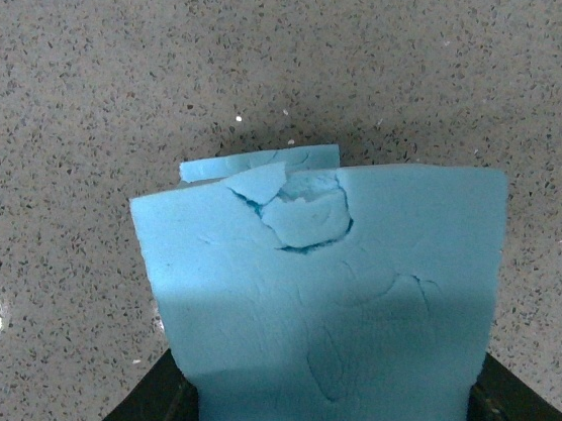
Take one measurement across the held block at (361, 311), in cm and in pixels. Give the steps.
Actual span: about 5.7 cm
Edge pixels: (159, 311), (493, 311)
Span in pixels = 493 - 159 = 334 px
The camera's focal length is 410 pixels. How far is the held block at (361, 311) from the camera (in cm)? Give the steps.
Depth = focal length * actual span / span in pixels = 410 * 5.7 / 334 = 7.0 cm
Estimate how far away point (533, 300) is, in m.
0.208
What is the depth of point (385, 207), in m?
0.065
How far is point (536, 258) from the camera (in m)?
0.207
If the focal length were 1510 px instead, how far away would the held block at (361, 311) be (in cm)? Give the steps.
Depth = focal length * actual span / span in pixels = 1510 * 5.7 / 334 = 25.8 cm
